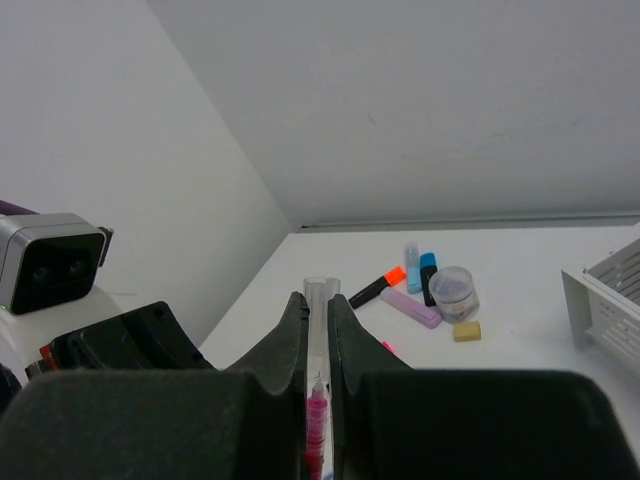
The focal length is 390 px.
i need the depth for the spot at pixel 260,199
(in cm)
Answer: 101.6 centimeters
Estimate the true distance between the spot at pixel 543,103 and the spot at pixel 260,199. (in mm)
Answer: 669 millimeters
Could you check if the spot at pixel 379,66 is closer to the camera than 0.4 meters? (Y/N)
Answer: N
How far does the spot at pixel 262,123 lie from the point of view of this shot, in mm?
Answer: 880 millimeters
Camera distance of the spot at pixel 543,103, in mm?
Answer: 559 millimeters
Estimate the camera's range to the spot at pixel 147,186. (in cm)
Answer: 79.7 centimeters
